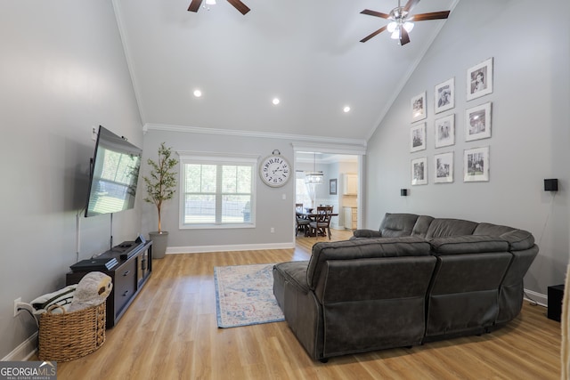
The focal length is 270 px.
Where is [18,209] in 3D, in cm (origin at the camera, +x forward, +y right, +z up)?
(199, -194, -14)

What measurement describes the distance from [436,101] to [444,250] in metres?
3.46

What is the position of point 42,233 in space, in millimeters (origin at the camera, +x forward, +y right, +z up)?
(2264, -2002, -360)

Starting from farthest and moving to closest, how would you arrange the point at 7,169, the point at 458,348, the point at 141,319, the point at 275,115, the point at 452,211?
the point at 275,115 > the point at 452,211 > the point at 141,319 > the point at 458,348 > the point at 7,169

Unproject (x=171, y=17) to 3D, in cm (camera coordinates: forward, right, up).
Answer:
(390, -161, 245)

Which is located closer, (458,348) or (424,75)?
(458,348)

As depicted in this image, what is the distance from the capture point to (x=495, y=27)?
3705 mm

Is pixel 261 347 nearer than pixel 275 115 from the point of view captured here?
Yes

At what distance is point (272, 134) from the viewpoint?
611 centimetres

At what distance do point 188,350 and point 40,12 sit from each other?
296 cm

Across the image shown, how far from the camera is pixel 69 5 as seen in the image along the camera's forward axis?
2623 millimetres

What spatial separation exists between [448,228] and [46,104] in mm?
4734

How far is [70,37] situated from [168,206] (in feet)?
11.1

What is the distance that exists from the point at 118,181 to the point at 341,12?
12.7 feet

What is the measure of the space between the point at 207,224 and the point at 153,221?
1.04 m

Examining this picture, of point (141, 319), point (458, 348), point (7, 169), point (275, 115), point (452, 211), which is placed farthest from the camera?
point (275, 115)

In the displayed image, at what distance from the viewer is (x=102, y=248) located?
344 cm

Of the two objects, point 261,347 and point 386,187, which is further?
point 386,187

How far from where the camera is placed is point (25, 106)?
2.05 m

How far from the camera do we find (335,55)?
4.71m

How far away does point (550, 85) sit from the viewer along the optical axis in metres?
3.08

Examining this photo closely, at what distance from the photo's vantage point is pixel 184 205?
18.5 ft

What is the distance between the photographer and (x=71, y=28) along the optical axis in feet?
8.78
